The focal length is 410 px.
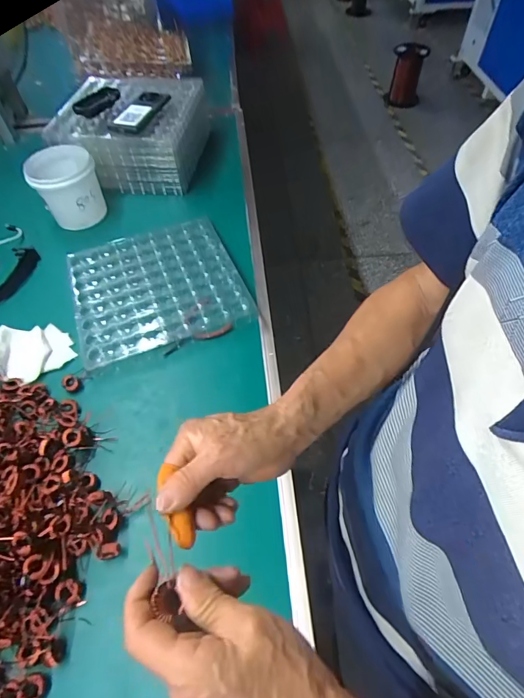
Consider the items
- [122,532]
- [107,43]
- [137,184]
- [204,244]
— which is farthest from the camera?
[107,43]

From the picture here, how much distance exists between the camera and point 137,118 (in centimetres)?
84.0

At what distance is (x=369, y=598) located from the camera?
1.178 feet

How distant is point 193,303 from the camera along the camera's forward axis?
687 millimetres

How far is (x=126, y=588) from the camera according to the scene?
1.605 feet

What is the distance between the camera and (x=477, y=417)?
0.698 feet

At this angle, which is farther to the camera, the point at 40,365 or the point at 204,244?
the point at 204,244

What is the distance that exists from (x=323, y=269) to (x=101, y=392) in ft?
4.189

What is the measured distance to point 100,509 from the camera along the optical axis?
502 mm

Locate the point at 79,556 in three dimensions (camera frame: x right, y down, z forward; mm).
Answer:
(-219, 248, 485)

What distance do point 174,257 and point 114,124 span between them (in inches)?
12.46

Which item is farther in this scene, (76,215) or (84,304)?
(76,215)

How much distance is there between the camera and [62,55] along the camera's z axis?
1.006 metres

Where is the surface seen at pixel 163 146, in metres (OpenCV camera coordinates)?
(-0.197, -0.405, 0.806)

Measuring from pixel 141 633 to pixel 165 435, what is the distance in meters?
0.365

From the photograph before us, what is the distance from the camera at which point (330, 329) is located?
5.378 feet

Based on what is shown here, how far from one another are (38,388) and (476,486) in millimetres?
599

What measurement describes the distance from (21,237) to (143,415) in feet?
1.609

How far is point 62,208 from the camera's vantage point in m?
0.800

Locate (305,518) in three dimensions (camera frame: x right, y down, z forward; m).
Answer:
(0.117, 0.462, 1.106)

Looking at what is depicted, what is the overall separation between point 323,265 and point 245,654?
1622mm

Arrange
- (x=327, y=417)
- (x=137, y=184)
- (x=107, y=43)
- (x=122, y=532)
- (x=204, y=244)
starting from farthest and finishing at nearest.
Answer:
1. (x=107, y=43)
2. (x=137, y=184)
3. (x=204, y=244)
4. (x=122, y=532)
5. (x=327, y=417)

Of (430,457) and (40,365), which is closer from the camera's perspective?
(430,457)
